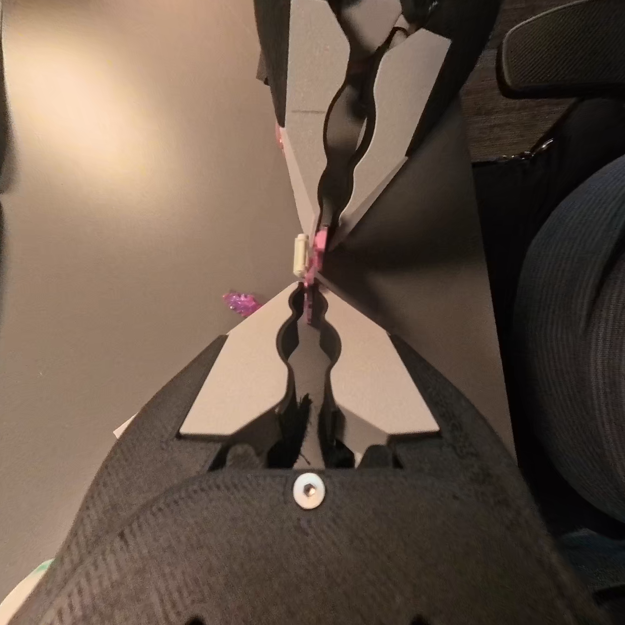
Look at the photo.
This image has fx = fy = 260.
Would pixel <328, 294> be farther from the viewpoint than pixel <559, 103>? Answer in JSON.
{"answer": false}

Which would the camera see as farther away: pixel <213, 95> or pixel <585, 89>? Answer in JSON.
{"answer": "pixel <585, 89>"}

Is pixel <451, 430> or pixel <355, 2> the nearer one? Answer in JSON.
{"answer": "pixel <451, 430>"}

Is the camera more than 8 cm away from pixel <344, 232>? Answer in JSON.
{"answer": true}

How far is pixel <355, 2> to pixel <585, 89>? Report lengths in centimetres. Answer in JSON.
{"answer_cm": 31.0}

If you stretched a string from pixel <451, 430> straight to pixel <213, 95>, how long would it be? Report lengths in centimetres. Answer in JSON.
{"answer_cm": 23.1}

